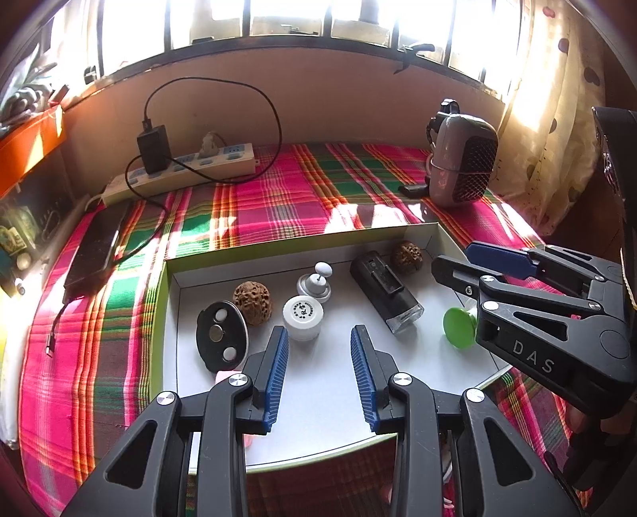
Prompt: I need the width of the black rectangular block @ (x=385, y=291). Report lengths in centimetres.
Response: Something like 3 centimetres.

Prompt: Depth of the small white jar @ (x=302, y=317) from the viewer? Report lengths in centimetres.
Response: The small white jar @ (x=302, y=317) sits about 16 centimetres away.

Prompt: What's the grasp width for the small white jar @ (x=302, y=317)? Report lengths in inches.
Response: roughly 1 inch

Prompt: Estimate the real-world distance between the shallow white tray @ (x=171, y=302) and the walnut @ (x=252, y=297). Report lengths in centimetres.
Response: I get 7 centimetres.

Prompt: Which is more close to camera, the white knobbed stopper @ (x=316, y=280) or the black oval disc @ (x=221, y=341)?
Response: Looks like the black oval disc.

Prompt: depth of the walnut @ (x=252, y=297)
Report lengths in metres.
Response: Roughly 0.15 metres from the viewpoint.

